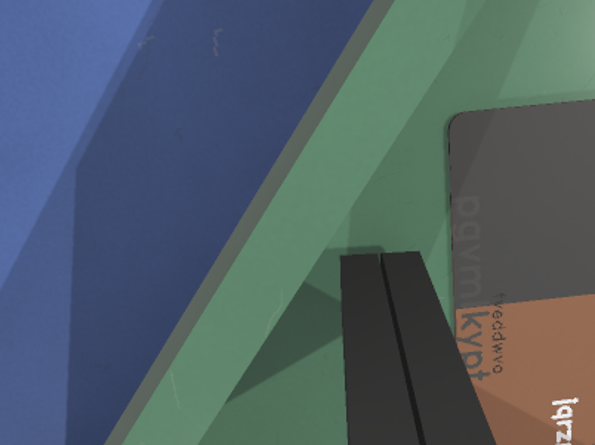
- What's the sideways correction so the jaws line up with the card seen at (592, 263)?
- right by 4 cm
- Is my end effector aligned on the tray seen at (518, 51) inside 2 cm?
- no
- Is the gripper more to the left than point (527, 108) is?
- yes
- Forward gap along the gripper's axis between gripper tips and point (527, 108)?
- 1 cm
